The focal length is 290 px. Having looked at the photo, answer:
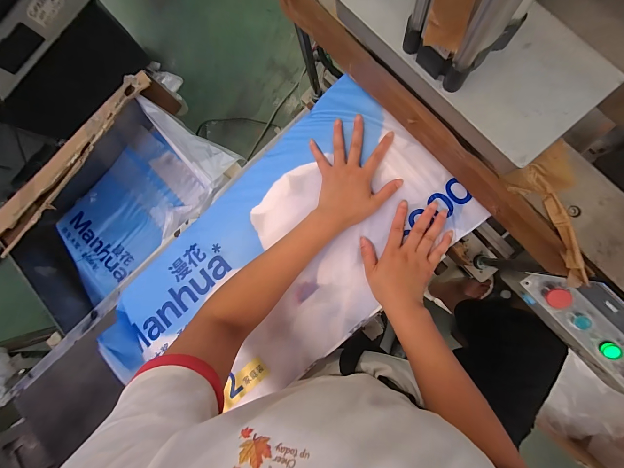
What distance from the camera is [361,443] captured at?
0.230 meters

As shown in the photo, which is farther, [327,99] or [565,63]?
[327,99]

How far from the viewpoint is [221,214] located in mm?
492

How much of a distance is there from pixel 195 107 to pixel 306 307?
1.614m

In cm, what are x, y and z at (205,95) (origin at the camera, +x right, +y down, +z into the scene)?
(-60.5, -78.6, 166.4)

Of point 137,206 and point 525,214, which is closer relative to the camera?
point 525,214

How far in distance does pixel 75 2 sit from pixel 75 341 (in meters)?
1.422

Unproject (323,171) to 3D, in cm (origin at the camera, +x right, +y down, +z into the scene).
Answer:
(1.8, -9.8, 46.1)

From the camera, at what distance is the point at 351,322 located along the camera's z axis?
18.36 inches

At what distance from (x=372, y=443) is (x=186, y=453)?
0.140 meters

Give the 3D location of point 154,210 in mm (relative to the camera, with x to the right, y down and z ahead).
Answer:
(-434, -64, 805)

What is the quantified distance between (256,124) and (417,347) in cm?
145.8

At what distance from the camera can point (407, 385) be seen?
0.447 m

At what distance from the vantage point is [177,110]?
0.838 meters

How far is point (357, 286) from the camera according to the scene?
0.466 meters

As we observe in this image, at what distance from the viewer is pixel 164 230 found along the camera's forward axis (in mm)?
808

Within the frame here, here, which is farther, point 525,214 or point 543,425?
point 543,425

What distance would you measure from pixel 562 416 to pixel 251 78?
78.36 inches

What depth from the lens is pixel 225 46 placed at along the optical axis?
1.611 meters

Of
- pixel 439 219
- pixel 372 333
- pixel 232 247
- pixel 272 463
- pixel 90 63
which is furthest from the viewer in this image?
pixel 90 63

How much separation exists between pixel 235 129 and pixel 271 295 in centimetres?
137.6

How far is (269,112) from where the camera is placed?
1570 mm

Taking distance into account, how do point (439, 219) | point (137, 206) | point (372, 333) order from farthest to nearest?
point (137, 206) → point (372, 333) → point (439, 219)
